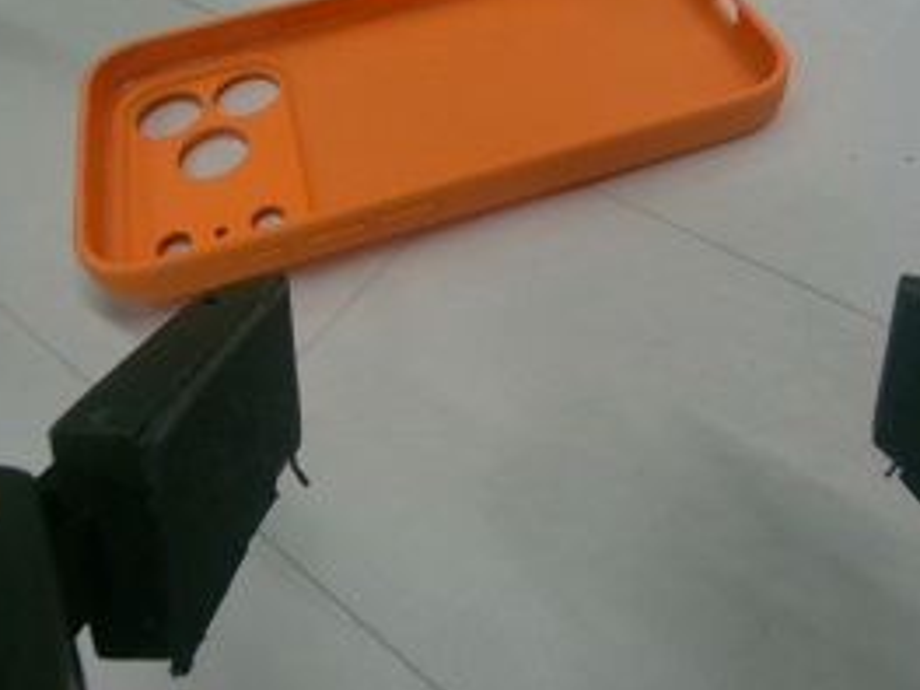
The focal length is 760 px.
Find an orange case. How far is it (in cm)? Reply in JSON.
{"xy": [505, 75], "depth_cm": 18.2}
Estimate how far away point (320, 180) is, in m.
0.167
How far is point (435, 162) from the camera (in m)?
0.168
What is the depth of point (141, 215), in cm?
16.7
